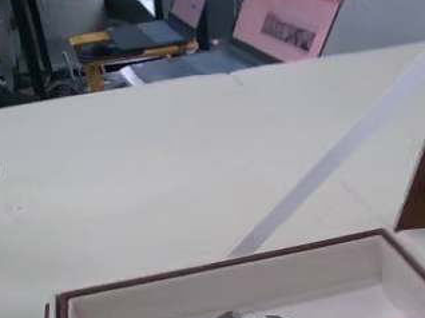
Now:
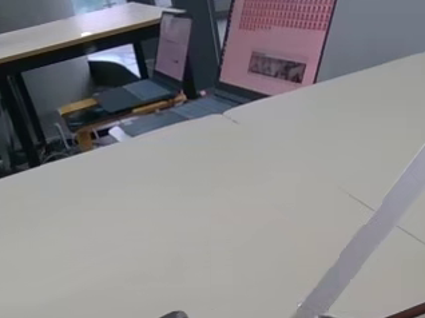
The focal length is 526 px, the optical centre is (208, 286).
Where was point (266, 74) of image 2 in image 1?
[278, 36]
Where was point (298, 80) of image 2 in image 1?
[306, 49]
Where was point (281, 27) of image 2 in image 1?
out of view
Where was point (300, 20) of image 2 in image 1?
out of view
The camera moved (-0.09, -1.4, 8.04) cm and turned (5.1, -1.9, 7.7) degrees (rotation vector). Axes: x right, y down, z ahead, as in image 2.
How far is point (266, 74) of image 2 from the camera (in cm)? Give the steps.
In image 1: (278, 36)
Lens distortion: small
Without the rotation = (278, 36) rotated by (-5.1, 1.9, -7.7) degrees = (263, 82)
Parallax in y = 82 - 74 = 8 px, too small to triangulate
Depth ≈ 101.9 cm
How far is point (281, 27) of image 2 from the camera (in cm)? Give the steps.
In image 1: out of view, so can't triangulate
Depth ≈ 97.3 cm
